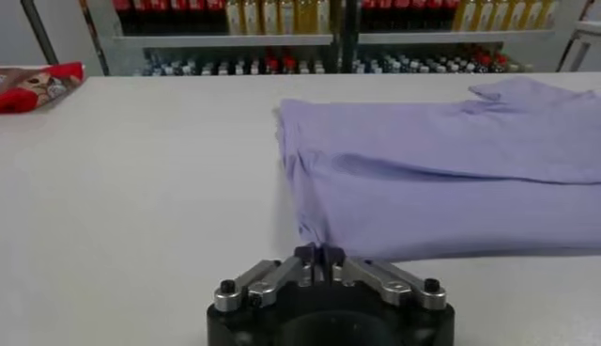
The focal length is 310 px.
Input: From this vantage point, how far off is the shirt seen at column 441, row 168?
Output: 32.6 cm
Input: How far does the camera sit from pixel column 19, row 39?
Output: 174.9 cm
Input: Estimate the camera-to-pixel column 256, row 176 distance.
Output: 32.6 cm
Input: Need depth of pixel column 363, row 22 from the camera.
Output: 129.7 cm
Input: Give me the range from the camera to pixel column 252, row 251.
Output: 24.3 cm
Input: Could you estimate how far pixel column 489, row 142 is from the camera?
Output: 38.4 cm
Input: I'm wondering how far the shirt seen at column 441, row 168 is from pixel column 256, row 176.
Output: 19.5 cm
